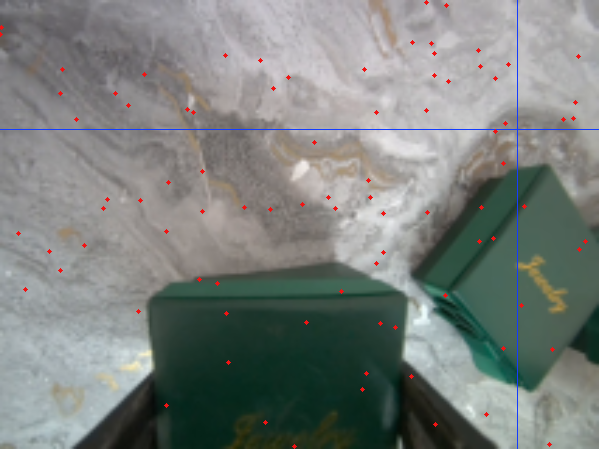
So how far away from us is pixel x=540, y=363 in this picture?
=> It's 14.6 centimetres away.
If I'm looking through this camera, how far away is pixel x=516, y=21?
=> 16.8 centimetres from the camera.
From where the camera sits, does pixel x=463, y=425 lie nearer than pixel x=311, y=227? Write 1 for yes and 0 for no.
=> 1
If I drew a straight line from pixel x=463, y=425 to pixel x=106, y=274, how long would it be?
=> They're about 14.3 centimetres apart.
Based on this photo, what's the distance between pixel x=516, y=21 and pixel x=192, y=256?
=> approx 23.5 centimetres
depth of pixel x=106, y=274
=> That's 11.3 centimetres.
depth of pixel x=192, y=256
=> It's 12.3 centimetres away.
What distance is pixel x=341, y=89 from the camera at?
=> It's roughly 13.9 centimetres from the lens.
